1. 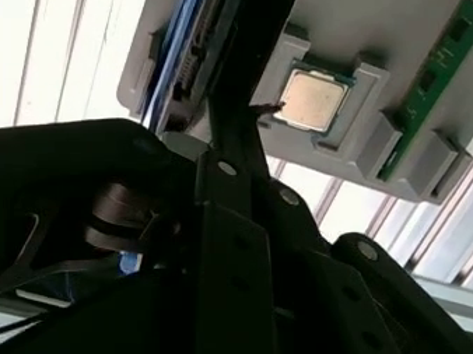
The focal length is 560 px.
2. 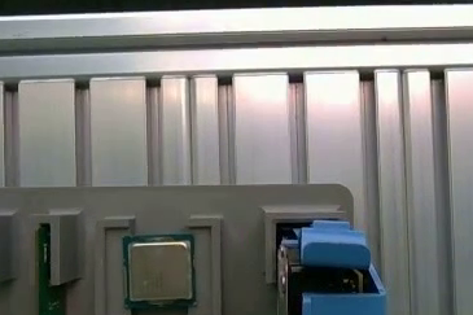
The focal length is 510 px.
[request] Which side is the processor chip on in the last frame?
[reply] left
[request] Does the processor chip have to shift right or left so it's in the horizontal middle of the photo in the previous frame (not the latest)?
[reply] left
